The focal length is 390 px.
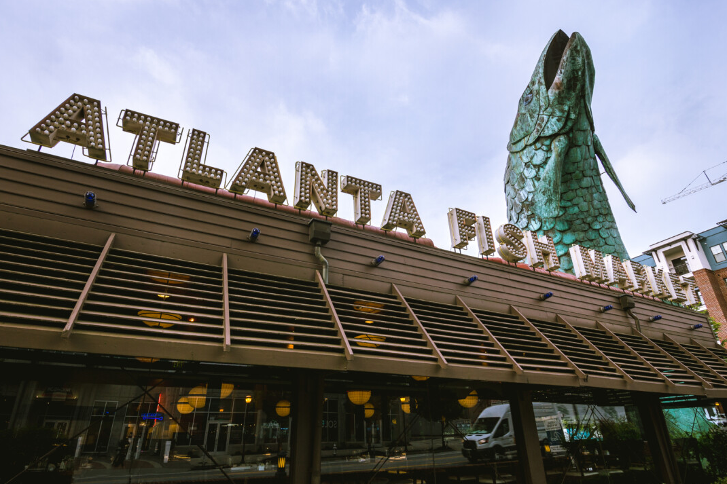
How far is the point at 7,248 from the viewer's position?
490cm

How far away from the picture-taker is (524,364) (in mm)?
7176

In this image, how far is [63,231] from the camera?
18.4 ft

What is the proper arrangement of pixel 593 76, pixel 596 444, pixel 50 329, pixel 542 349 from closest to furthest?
pixel 50 329, pixel 542 349, pixel 596 444, pixel 593 76

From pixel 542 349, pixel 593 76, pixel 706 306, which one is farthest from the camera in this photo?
pixel 706 306

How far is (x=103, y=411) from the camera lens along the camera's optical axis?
479cm

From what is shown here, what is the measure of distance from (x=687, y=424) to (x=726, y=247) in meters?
31.0

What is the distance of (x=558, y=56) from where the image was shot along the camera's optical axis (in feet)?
74.6

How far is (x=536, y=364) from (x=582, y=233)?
15.8 m

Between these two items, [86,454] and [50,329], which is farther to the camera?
[86,454]

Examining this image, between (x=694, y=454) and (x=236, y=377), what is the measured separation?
13.9 m

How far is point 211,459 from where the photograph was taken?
5169 mm

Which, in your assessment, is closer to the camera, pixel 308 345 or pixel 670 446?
pixel 308 345

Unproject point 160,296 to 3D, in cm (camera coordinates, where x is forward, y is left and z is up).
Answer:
(548, 290, -79)

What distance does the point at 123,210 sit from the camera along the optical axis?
6125 millimetres

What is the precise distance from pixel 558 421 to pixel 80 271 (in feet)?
32.4

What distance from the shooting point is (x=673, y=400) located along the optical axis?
13.3 m

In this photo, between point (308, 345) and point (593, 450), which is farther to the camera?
point (593, 450)

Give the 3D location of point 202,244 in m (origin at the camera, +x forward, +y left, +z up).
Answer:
(6.52, 2.73, -0.04)

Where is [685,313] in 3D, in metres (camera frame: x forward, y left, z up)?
(14.17, -11.48, -2.58)

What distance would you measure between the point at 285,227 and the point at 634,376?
8.06 m

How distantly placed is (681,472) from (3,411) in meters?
15.4

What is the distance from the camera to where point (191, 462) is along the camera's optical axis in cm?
505
